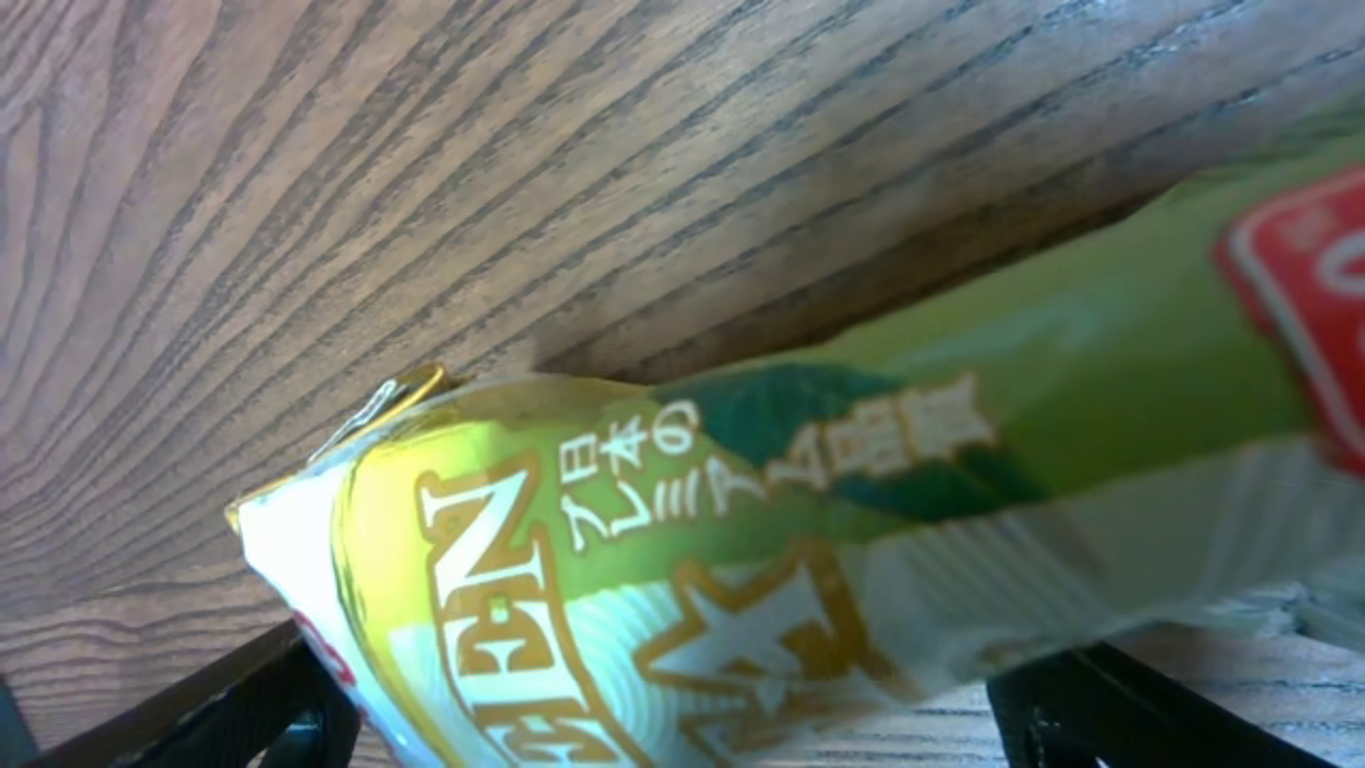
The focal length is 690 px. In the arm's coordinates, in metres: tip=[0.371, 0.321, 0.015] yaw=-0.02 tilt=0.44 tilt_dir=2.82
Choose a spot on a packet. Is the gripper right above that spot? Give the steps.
Packet: pixel (608, 574)
Going straight down, the gripper lands at: (735, 551)
Offset right in the image ≈ 0.006 m (measured in the arm's xy plane; from this camera angle, the point appears left of the landing spot)
Offset up in the image ≈ 0.027 m (measured in the arm's xy plane; from this camera angle, the point appears below the landing spot)
Image right, in the arm's axes = (cos(yaw), sin(yaw)) = (cos(-0.02), sin(-0.02)) = (1.000, -0.020)
Image up, in the arm's axes = (-sin(yaw), cos(yaw)) = (0.020, 1.000)
Move = offset right * image right + offset up * image up = 0.006 * (1.000, -0.020) + 0.027 * (0.020, 1.000) = (0.007, 0.027) m
Target = tip + move = (0.371, 0.321) + (0.007, 0.027) = (0.378, 0.348) m
Length of the move = sqrt(0.007^2 + 0.027^2) = 0.028 m
Lined up (within 0.02 m)? 0.028 >= 0.02, so no
